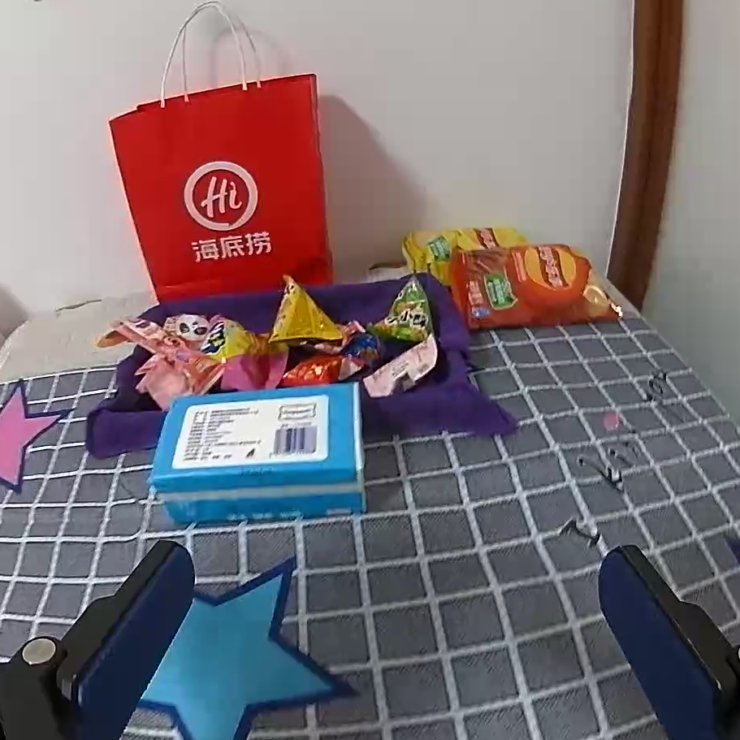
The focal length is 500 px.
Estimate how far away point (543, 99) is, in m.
0.58
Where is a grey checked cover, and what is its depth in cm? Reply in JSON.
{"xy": [498, 728], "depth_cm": 24.6}
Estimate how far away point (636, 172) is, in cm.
63.9
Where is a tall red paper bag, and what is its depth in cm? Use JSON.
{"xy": [222, 170], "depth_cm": 47.5}
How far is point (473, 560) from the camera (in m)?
0.34
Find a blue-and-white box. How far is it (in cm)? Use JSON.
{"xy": [272, 453], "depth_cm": 34.0}
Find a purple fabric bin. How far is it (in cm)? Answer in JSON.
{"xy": [443, 401], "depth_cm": 41.7}
